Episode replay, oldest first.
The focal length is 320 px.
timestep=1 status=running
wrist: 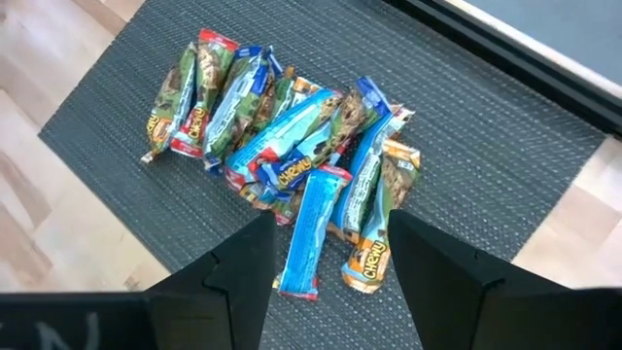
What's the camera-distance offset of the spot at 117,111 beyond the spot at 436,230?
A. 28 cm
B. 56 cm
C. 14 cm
A
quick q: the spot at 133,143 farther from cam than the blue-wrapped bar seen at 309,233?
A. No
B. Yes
B
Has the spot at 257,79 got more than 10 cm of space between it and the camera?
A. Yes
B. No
A
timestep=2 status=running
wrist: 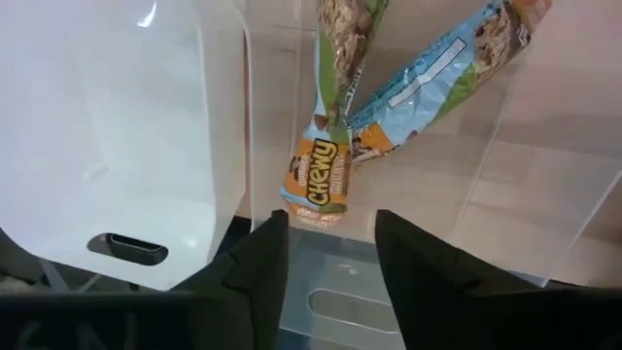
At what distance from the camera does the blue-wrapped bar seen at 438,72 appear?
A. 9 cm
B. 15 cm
B
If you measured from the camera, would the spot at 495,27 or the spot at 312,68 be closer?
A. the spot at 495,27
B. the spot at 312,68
A
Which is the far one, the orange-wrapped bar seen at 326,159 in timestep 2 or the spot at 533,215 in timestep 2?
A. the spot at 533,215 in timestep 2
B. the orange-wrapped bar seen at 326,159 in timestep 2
A
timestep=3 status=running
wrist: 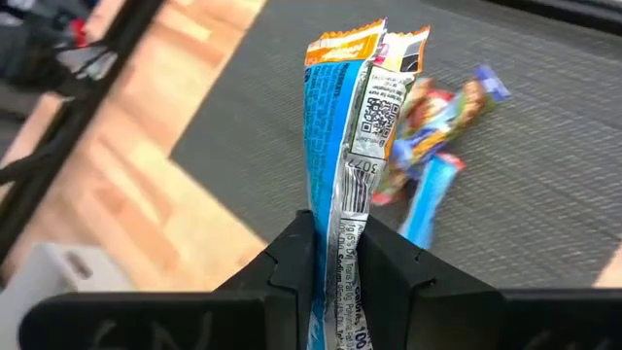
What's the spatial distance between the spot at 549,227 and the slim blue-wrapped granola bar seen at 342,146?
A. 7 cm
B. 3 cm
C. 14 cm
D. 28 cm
D
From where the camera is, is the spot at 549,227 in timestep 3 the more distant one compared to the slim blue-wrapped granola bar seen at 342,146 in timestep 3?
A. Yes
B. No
A
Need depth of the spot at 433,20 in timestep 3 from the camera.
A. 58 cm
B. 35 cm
B
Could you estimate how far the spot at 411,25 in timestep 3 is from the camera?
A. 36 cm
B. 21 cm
A
